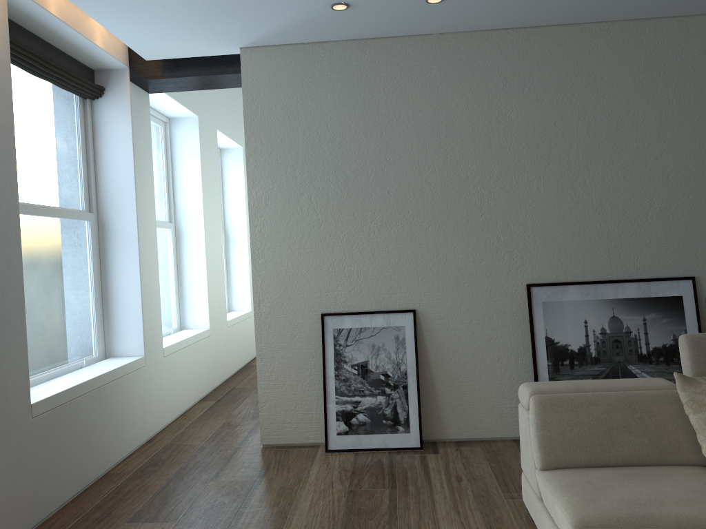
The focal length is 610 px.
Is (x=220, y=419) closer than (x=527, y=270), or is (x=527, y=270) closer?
(x=527, y=270)

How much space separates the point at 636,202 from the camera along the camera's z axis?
14.4ft

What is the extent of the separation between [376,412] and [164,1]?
3.05m

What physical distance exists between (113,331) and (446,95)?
3.21 m

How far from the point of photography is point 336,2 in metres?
3.82

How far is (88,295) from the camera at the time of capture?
475cm

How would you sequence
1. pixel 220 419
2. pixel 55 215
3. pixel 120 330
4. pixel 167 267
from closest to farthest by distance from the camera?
1. pixel 55 215
2. pixel 120 330
3. pixel 220 419
4. pixel 167 267

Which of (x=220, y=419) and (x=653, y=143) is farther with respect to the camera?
(x=220, y=419)

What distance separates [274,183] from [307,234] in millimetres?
455

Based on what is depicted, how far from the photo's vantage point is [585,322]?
437 centimetres

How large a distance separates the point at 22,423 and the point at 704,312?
176 inches

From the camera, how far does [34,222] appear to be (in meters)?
4.07

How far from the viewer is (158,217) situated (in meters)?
6.35

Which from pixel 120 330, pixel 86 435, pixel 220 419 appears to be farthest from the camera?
pixel 220 419

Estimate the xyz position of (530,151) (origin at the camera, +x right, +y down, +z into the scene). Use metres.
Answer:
(1.29, -0.82, 4.44)

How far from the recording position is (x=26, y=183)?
4.07 m

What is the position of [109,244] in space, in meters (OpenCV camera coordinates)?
(-1.97, -0.16, 4.94)

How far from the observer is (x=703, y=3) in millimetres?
4144

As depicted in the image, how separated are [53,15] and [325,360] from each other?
289 cm

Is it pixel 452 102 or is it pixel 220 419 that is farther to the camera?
pixel 220 419

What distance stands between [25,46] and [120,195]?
4.51 feet

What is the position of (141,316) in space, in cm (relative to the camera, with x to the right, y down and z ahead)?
(-171, 42, 494)

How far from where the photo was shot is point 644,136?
4385 millimetres
